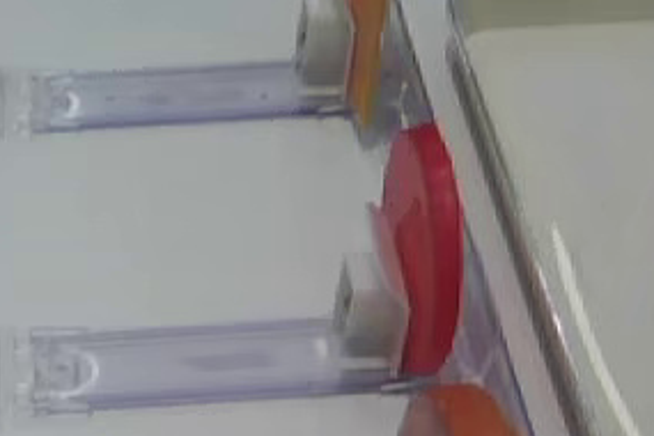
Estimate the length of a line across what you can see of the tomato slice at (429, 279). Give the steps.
Actual size ≈ 7.8 cm
Edges: (412, 128), (440, 367)
Apparent size = √((440 - 412)² + (367 - 128)²) = 241 px
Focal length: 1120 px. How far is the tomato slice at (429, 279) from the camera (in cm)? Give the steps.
Distance = focal length × actual size / apparent size = 1120 × 7.8 / 241 = 36.2 cm
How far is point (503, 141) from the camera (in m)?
0.479
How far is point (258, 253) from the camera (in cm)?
44.4
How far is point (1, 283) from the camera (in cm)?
43.7
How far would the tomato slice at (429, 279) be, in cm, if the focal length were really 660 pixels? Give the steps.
Distance = focal length × actual size / apparent size = 660 × 7.8 / 241 = 21.4 cm
